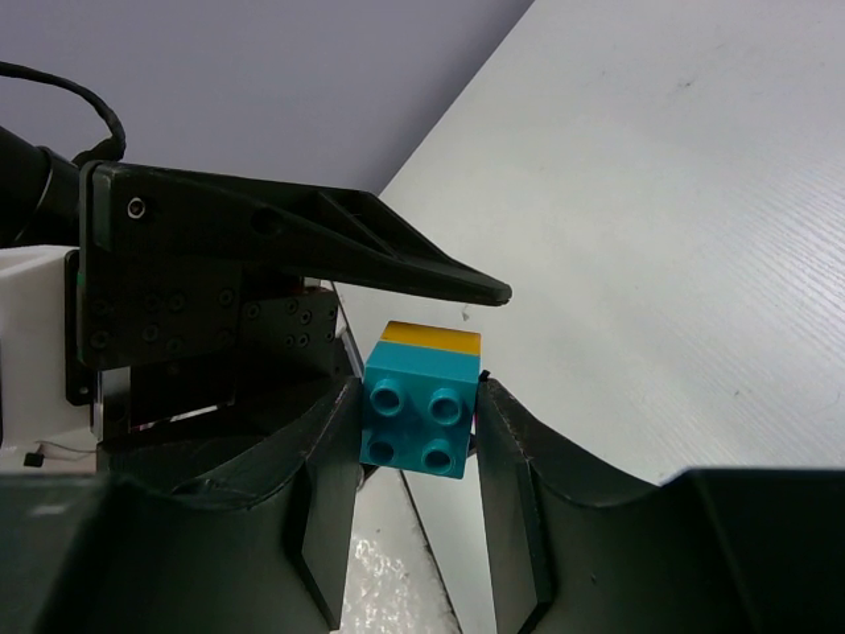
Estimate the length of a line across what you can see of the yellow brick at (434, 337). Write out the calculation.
Actual span ≈ 3.0 cm
Edge pixels: (384, 330), (479, 344)
Span in pixels = √((479 − 384)² + (344 − 330)²) = 96 px
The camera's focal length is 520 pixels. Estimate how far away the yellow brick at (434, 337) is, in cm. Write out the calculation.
Distance = focal length × actual span / span in pixels = 520 × 3.0 / 96 = 16.2 cm
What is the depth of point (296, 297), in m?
0.201
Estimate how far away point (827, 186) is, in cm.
32.1
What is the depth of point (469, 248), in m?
0.544
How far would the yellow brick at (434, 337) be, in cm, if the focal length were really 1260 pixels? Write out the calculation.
Distance = focal length × actual span / span in pixels = 1260 × 3.0 / 96 = 39.4 cm
